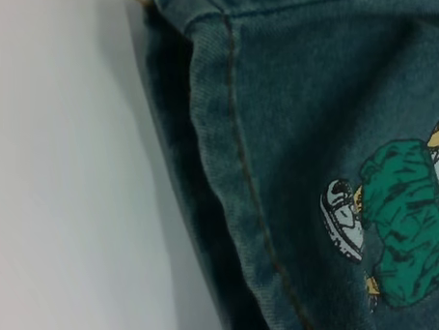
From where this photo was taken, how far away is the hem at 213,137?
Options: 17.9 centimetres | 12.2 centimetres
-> 17.9 centimetres
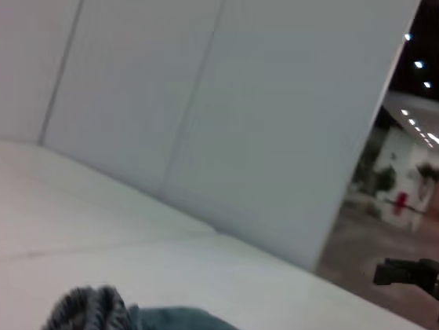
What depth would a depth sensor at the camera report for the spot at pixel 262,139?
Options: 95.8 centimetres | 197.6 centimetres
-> 95.8 centimetres
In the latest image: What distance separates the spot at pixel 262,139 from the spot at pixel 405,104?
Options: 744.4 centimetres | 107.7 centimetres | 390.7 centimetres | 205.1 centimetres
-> 390.7 centimetres
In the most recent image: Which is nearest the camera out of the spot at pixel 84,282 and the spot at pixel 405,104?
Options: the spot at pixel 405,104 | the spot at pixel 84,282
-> the spot at pixel 84,282
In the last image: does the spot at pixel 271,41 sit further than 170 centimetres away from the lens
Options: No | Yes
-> No
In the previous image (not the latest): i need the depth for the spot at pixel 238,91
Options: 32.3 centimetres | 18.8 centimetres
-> 18.8 centimetres
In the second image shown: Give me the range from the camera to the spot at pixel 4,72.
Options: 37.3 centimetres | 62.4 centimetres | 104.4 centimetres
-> 104.4 centimetres
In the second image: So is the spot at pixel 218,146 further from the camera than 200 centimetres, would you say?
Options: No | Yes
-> No
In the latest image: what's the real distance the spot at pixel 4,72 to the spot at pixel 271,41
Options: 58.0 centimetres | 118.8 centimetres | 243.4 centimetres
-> 58.0 centimetres
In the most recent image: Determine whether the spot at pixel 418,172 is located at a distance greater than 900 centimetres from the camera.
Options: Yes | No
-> No
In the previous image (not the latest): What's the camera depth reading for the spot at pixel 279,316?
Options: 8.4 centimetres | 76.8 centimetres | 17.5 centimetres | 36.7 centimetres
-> 17.5 centimetres
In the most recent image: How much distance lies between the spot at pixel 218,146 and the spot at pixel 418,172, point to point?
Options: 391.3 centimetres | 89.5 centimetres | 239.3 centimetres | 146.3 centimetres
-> 391.3 centimetres
